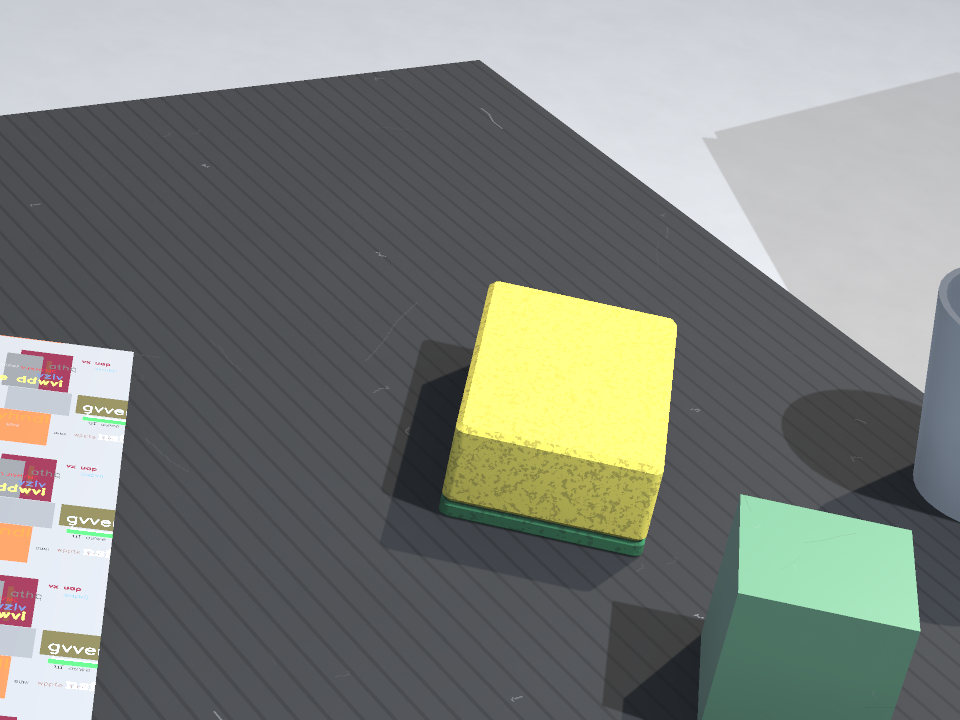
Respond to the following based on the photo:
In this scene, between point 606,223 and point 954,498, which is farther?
point 606,223

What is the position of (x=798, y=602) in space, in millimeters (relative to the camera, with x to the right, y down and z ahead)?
(98, 75, 781)

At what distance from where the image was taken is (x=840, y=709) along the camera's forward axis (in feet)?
2.614

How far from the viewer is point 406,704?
31.31 inches

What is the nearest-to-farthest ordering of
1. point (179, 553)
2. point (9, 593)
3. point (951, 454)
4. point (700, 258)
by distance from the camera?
1. point (9, 593)
2. point (179, 553)
3. point (951, 454)
4. point (700, 258)

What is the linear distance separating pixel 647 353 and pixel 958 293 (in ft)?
0.397

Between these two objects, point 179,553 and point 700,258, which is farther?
point 700,258

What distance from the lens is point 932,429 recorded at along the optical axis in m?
0.946

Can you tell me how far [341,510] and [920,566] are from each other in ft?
0.695

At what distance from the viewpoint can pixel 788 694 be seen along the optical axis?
2.611 feet

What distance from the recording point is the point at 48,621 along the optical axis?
0.782 meters

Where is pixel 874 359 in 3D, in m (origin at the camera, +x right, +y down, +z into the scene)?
(0.163, 0.000, 1.049)

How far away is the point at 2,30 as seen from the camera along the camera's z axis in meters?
2.920

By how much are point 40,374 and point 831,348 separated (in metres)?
0.336

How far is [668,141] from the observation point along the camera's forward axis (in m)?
2.993

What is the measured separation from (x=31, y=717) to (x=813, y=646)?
0.784ft

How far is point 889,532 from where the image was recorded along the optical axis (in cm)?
82.6
